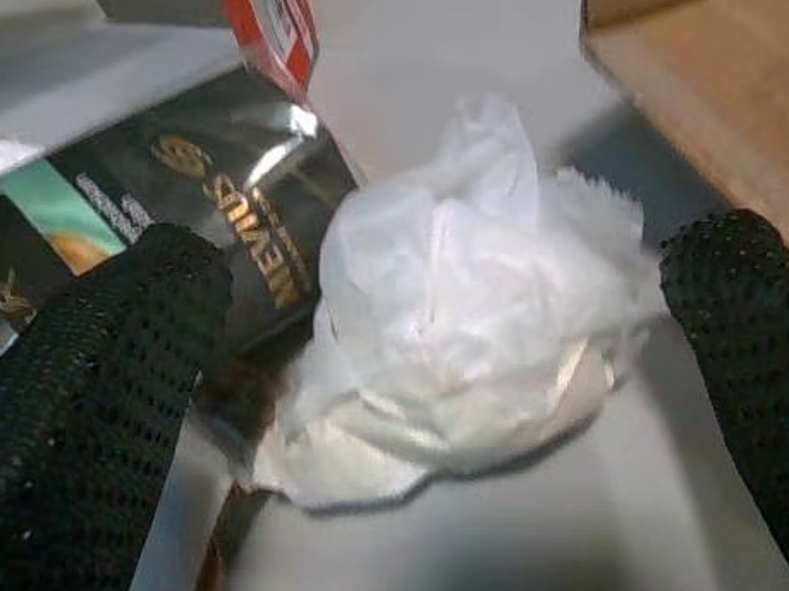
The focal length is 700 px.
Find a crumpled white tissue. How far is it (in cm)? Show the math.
Location: (446, 303)
Opposite edges: (322, 252), (575, 423)
Apparent span = √((575 − 322)² + (423 − 252)²) = 305 px
Actual span ≈ 4.4 cm
Distance = focal length × actual span ÷ apparent span = 700 × 4.4 ÷ 305 = 10.1 cm
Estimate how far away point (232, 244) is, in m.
0.108
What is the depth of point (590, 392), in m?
0.094
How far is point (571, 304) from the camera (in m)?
0.096
